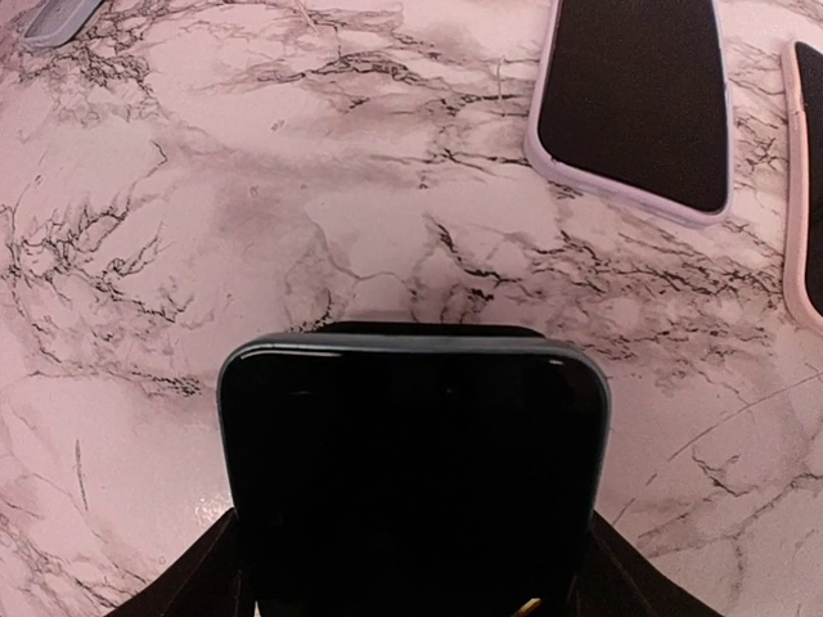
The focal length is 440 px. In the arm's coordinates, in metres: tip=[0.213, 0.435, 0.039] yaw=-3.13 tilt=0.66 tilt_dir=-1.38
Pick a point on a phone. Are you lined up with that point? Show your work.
Phone: at (630, 116)
Where the gripper would land if lowered straight down: (405, 529)
Error right in the picture ≈ 0.076 m
Error up in the picture ≈ 0.119 m
Picture right, in the arm's axes = (cos(yaw), sin(yaw)) = (cos(-3.13), sin(-3.13)) = (-1.000, -0.012)
Picture up, in the arm's axes = (-sin(yaw), cos(yaw)) = (0.012, -1.000)
Move = error right · picture right + error up · picture up = 0.076 · (-1.000, -0.012) + 0.119 · (0.012, -1.000) = (-0.075, -0.120) m
Goal = tip + move = (0.213, 0.435) + (-0.075, -0.120) = (0.138, 0.315) m
Length of the move = √((-0.075)² + (-0.120)²) = 0.142 m
Lined up (within 0.02 m)? 0.142 ≥ 0.02, so no
